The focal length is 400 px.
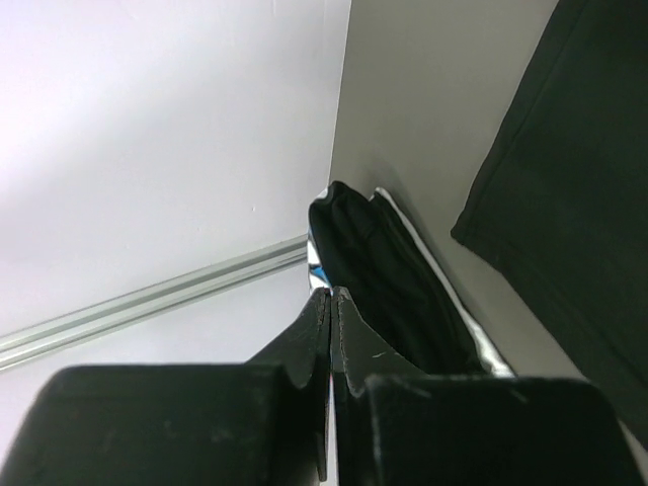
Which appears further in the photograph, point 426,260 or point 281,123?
point 281,123

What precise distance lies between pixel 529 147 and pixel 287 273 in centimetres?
41.3

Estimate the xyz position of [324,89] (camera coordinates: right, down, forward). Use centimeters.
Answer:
(-0.5, -15.1, 38.6)

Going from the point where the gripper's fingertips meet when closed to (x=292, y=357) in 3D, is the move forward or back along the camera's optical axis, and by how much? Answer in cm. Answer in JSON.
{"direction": "back", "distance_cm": 6.8}

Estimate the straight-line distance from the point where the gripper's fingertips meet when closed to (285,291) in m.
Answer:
0.416

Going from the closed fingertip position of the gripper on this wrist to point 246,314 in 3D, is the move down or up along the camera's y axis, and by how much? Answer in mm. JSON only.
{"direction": "down", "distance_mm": 76}

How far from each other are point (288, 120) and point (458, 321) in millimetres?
249

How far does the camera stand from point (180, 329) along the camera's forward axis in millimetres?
513

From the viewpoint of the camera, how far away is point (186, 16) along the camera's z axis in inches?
11.01

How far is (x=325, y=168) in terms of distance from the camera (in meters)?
0.480

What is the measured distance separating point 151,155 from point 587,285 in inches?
13.76

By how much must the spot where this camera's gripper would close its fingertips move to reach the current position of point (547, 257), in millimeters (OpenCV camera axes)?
(120, -11, 69)

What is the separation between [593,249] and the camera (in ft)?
0.627

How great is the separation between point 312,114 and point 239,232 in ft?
0.603

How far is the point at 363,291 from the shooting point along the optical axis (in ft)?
0.981

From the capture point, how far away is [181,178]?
0.396m

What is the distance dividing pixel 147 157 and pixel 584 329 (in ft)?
1.181

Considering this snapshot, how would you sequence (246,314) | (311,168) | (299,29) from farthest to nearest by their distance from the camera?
(246,314) → (311,168) → (299,29)

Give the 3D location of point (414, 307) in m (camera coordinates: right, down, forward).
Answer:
(0.064, 0.048, 0.296)

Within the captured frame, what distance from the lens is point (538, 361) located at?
10.05 inches

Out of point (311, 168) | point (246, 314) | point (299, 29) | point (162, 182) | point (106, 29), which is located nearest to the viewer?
point (106, 29)

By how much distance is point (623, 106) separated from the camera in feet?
0.520

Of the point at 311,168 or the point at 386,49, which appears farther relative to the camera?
the point at 311,168

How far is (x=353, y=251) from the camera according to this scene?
31.1cm

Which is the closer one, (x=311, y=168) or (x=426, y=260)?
(x=426, y=260)

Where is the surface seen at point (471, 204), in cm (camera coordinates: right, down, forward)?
(8.9, -2.5, 24.6)

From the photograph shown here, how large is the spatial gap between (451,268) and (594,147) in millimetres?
155
